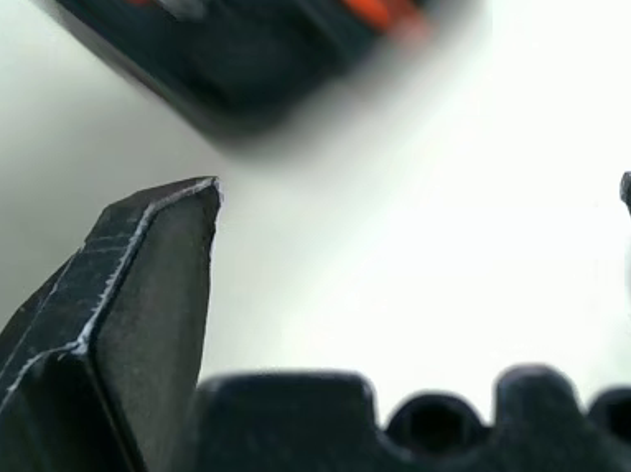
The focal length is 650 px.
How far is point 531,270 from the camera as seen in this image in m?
0.233

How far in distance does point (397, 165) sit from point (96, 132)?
0.351 ft

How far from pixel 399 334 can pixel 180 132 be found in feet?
0.341

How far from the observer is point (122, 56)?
8.87 inches

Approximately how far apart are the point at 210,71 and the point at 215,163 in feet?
0.106

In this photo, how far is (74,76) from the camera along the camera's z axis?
0.775 ft

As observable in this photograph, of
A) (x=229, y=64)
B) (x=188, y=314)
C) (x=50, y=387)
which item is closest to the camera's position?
(x=50, y=387)

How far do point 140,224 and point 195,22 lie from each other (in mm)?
176

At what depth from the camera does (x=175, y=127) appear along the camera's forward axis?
0.234 m

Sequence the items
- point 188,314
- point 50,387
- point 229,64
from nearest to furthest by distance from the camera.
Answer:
point 50,387 < point 188,314 < point 229,64

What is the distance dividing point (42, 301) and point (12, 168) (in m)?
0.173

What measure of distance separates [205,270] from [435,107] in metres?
0.176

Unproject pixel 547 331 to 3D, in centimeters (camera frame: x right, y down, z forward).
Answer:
(8.2, 3.4, 22.6)

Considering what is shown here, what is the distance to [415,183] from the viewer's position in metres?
0.239

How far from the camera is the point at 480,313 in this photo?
225 mm

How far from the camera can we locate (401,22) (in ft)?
0.829

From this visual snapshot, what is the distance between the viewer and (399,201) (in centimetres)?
23.5

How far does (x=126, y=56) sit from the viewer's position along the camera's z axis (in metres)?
0.224

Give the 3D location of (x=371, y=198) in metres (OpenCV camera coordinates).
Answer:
(0.021, -0.014, 0.234)

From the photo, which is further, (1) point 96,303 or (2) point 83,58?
(2) point 83,58

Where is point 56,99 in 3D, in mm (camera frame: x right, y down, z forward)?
(-90, -48, 232)

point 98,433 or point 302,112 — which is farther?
point 302,112
